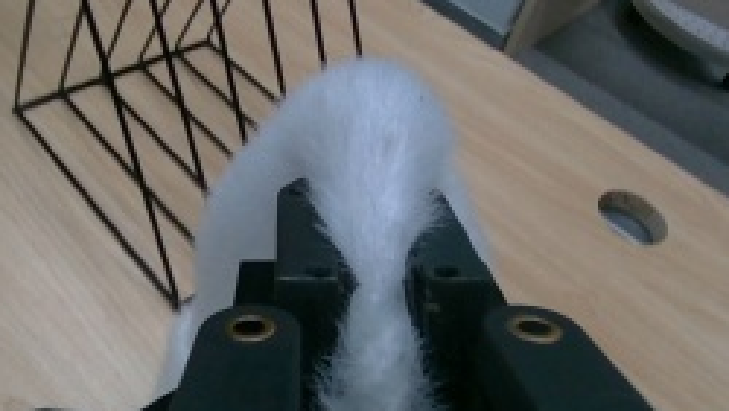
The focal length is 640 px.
Any idea how far the spot at pixel (605, 170) is from the spot at pixel (424, 71)?
1) 10.4 centimetres 2) 24.0 centimetres 3) 36.6 centimetres 4) 15.8 centimetres
Answer: 4
I want to know how far the spot at pixel (602, 85) is from the spot at pixel (625, 45).
1) 24.9 centimetres 2) 47.1 centimetres
Answer: 1
How far into the scene is the spot at pixel (605, 170), counting from the camera?
1) 28.6 centimetres 2) 49.1 centimetres 3) 9.7 centimetres 4) 16.6 centimetres
Answer: 2
Find the distance between the spot at pixel (214, 71) and the camera.
1) 46.6 centimetres 2) 29.9 centimetres 3) 19.2 centimetres
Answer: 1
How far away does the spot at pixel (625, 45) sit from the point where this was shot?
1) 184.0 centimetres 2) 85.4 centimetres
Answer: 1
Tell me the distance between the camera and the spot at pixel (672, 147).
1) 262.9 centimetres 2) 156.0 centimetres
Answer: 2
From this vantage point, how far off is the spot at pixel (424, 71)?
1) 27.4 centimetres 2) 100.4 centimetres 3) 52.4 centimetres 4) 192.2 centimetres
Answer: 3
Between the spot at pixel (214, 71) and the spot at pixel (672, 147), what's the distance?
1) 287.6 centimetres 2) 137.4 centimetres
Answer: 2
